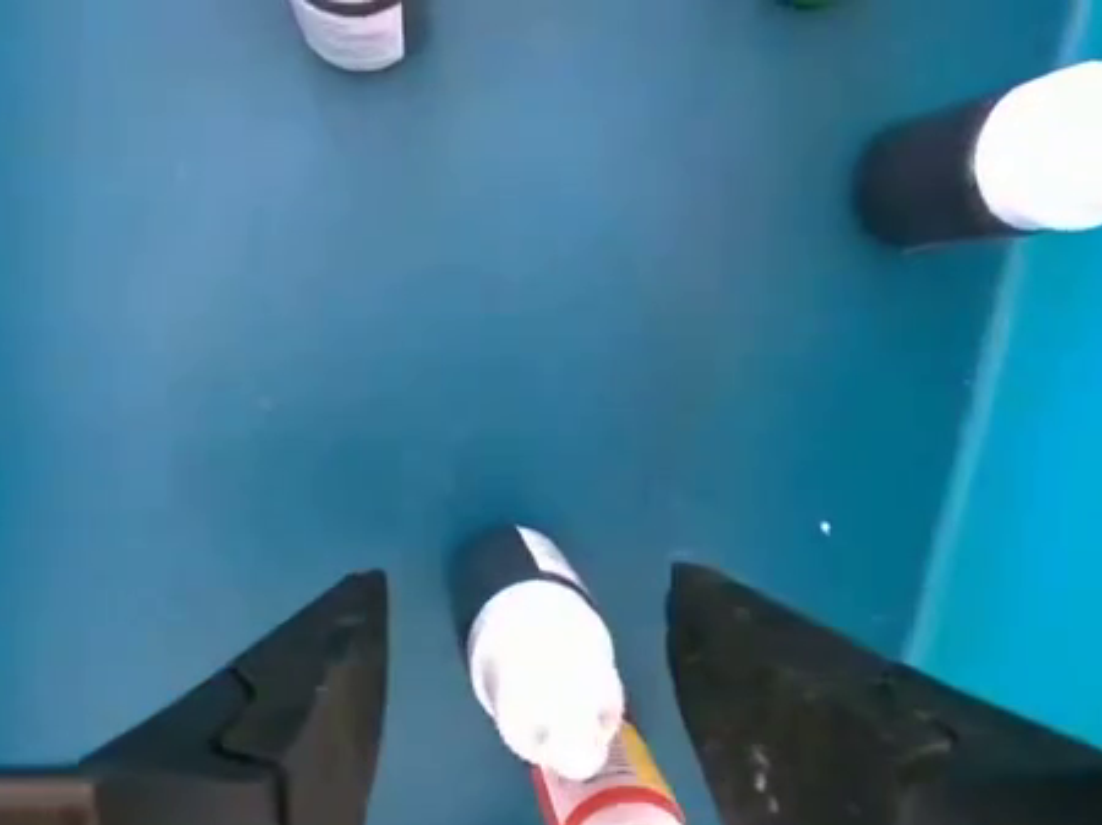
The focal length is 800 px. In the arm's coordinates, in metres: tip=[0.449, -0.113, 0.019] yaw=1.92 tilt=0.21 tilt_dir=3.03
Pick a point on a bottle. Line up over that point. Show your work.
Bottle: at (1068, 150)
Going straight down, the gripper lands at: (520, 586)
Offset right in the picture ≈ 0.052 m
Offset up in the picture ≈ 0.053 m
Picture right, in the arm's axes = (cos(yaw), sin(yaw)) = (cos(1.92), sin(1.92)) = (-0.342, 0.940)
Picture up, in the arm's axes = (-sin(yaw), cos(yaw)) = (-0.940, -0.342)
Move = offset right × picture right + offset up × picture up = 0.052 × (-0.342, 0.940) + 0.053 × (-0.940, -0.342) = (-0.068, 0.031) m
Goal = tip + move = (0.449, -0.113) + (-0.068, 0.031) = (0.381, -0.082) m
Distance to move = √((-0.068)² + 0.031²) = 0.075 m
Lined up before the move (within 0.02 m)? 0.075 ≥ 0.02, so no
